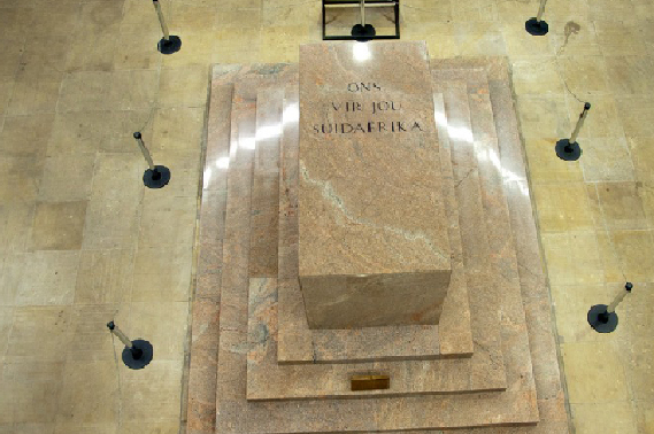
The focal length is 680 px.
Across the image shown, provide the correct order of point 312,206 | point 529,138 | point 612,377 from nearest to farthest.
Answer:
point 312,206, point 612,377, point 529,138

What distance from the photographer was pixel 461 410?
254 inches

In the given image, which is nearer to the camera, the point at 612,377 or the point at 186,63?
the point at 612,377

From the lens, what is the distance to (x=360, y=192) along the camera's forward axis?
5713mm

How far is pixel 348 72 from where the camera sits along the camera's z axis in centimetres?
626

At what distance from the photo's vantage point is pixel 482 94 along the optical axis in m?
8.24

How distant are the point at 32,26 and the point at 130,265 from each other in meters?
4.07

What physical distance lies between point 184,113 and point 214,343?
3.11 meters

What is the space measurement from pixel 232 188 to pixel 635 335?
15.2 feet

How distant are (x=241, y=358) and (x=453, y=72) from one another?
14.1 feet

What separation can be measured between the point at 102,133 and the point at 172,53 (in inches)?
57.1

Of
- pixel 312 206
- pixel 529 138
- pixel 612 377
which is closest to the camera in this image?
pixel 312 206

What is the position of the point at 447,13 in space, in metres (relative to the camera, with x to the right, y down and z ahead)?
(1.66, -2.81, 9.26)

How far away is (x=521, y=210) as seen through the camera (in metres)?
7.64

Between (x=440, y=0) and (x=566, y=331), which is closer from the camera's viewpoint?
(x=566, y=331)

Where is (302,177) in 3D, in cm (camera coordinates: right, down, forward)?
(-20, -33, 577)

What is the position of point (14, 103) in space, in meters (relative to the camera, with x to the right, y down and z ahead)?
(-3.96, -1.44, 8.91)

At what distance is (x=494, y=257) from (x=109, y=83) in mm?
5364

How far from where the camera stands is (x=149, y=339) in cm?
728

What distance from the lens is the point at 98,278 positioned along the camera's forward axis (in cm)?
766

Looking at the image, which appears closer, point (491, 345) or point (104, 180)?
point (491, 345)

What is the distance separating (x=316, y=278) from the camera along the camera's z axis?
17.9 feet

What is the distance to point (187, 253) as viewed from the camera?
25.3ft
